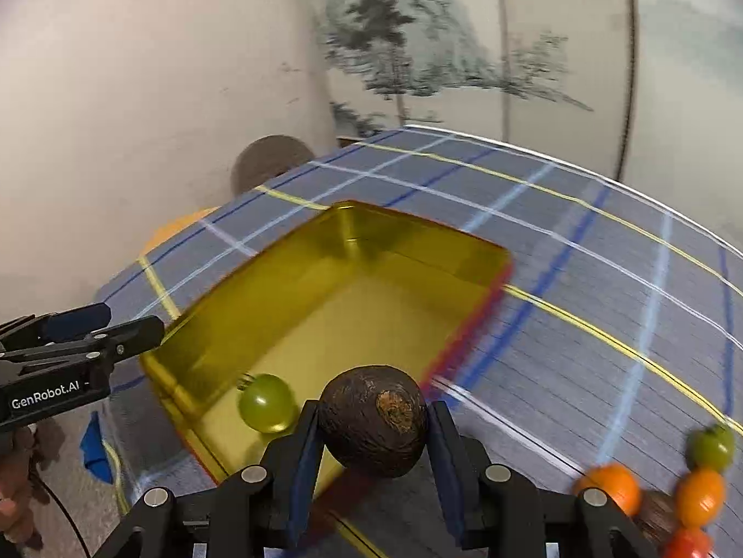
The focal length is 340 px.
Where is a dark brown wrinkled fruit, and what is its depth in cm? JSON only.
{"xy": [372, 410], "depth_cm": 10.4}
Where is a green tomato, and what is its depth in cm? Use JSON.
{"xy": [266, 402], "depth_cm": 18.9}
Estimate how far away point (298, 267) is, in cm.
30.5
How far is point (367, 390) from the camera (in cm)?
10.7
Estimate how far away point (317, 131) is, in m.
1.599
